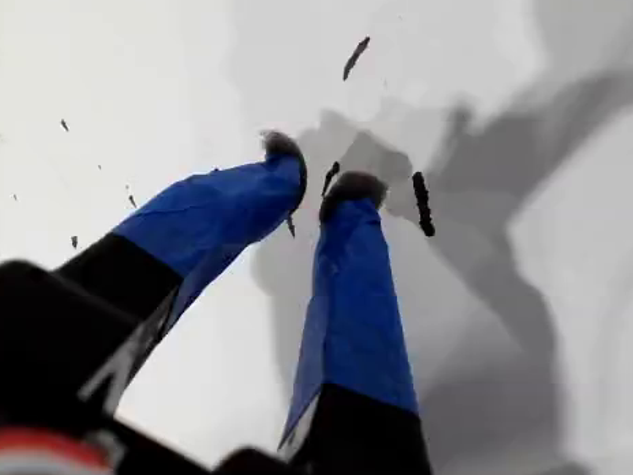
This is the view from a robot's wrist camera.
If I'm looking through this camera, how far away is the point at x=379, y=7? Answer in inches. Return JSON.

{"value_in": 6.6}

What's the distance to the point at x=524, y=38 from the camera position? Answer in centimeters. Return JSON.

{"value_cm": 15.4}

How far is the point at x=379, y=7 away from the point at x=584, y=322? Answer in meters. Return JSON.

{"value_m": 0.093}

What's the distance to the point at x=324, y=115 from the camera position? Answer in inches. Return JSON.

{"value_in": 7.1}

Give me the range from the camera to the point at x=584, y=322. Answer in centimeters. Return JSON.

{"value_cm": 16.3}

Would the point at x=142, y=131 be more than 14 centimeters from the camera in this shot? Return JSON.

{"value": true}

